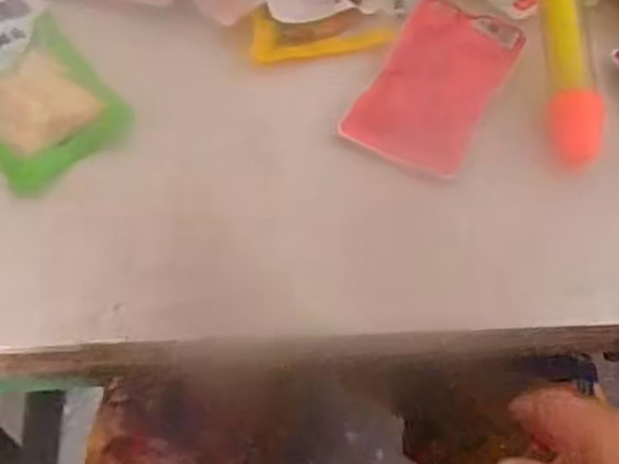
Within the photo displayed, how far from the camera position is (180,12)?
50.7 centimetres

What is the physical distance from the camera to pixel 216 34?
0.497m

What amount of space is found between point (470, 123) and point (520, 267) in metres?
0.098

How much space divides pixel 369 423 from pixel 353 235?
0.445 meters

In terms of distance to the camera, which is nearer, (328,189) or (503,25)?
(328,189)

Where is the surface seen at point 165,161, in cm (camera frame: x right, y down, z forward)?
(-8.3, -4.2, 46.1)

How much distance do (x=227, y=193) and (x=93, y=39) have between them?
0.141 m

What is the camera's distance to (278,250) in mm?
441

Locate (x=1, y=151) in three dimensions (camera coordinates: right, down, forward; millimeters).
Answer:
(-174, -46, 457)

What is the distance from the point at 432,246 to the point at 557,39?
0.157m

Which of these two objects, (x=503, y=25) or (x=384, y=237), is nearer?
(x=384, y=237)

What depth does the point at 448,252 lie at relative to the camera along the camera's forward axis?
44.0 cm

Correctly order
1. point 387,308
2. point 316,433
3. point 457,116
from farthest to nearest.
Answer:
point 316,433 → point 457,116 → point 387,308

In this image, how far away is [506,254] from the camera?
43.3 cm

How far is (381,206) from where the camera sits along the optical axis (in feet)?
1.486

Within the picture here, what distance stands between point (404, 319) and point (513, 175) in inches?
4.31

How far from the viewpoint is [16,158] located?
45.4cm

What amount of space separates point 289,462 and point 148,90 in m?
0.465

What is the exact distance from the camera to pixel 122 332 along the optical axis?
41.6 cm

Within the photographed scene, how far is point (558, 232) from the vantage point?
1.412 feet

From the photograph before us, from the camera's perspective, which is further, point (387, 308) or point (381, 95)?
point (381, 95)

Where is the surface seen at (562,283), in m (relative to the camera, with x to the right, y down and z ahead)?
(0.139, 0.028, 0.418)

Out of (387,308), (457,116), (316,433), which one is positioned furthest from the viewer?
(316,433)
